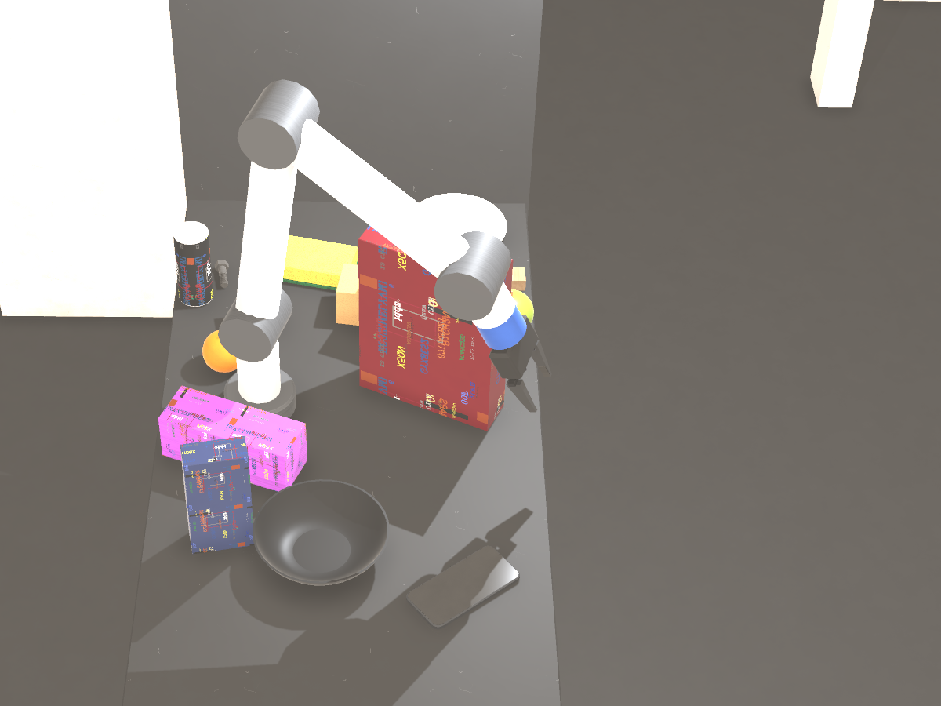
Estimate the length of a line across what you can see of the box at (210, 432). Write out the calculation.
True size ≈ 21.2 cm
Endpoints: (159, 417), (305, 461)
Apparent size = √((305 − 159)² + (461 − 417)²) = 152 px
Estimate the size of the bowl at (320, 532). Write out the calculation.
True size ≈ 18.3 cm
Endpoints: (252, 532), (389, 532)
Apparent size = 389 − 252 = 137 px
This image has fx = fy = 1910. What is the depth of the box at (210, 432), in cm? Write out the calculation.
Depth = focal length × true size / apparent size = 1910 × 21.2 / 152 = 266.4 cm
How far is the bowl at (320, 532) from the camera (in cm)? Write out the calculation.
Depth = focal length × true size / apparent size = 1910 × 18.3 / 137 = 255.1 cm
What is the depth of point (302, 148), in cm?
239.6
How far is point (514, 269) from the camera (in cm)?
299.6
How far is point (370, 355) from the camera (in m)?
2.774
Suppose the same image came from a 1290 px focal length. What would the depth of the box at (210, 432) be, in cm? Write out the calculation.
Depth = focal length × true size / apparent size = 1290 × 21.2 / 152 = 179.9 cm
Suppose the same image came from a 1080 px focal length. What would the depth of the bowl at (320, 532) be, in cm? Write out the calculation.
Depth = focal length × true size / apparent size = 1080 × 18.3 / 137 = 144.3 cm
